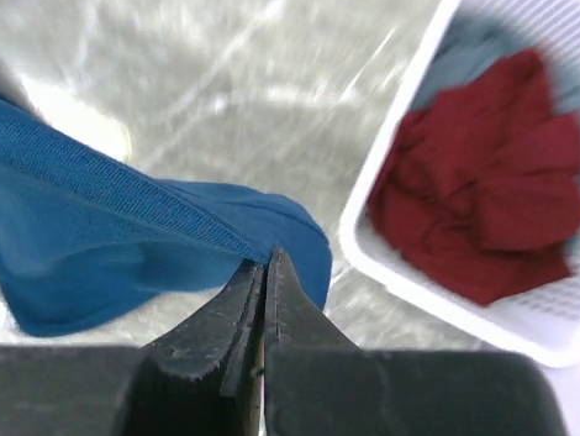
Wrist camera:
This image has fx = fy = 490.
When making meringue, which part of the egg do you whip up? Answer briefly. The egg white
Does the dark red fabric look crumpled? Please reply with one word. Yes
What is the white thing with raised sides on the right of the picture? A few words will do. A white plastic basket
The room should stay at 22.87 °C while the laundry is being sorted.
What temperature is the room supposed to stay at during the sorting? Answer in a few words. 22.87 °C
Tell me the distance between the camera and the spot at x=534, y=74. I need it in cm. 49.0 centimeters
So how far away from us is the white lattice basket at x=573, y=321 in this picture, in cm? 44.9 centimeters
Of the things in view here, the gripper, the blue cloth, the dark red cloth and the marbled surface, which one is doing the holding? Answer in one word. Gripper
What distance separates the spot at x=563, y=324 from the camera, in cm? 45.6 centimeters
